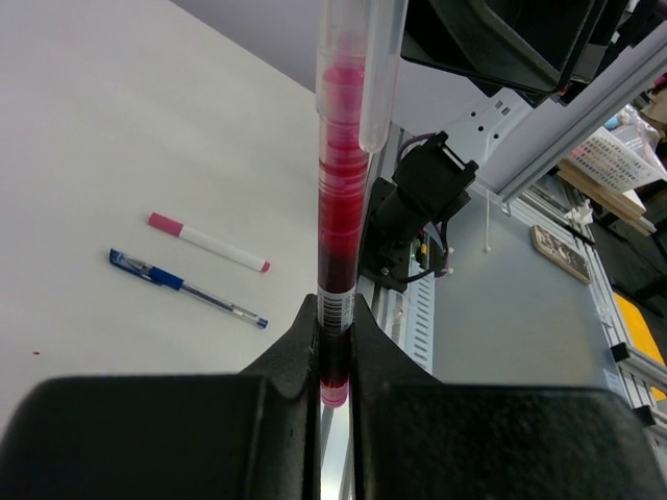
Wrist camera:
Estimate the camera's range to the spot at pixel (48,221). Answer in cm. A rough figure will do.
34 cm
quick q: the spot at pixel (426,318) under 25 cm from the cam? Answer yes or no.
no
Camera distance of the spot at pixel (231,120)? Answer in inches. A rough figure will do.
21 in
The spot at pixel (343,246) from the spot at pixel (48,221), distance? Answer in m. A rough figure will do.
0.35 m
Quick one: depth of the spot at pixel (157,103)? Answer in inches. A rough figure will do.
19 in
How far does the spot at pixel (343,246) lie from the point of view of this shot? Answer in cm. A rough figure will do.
9 cm
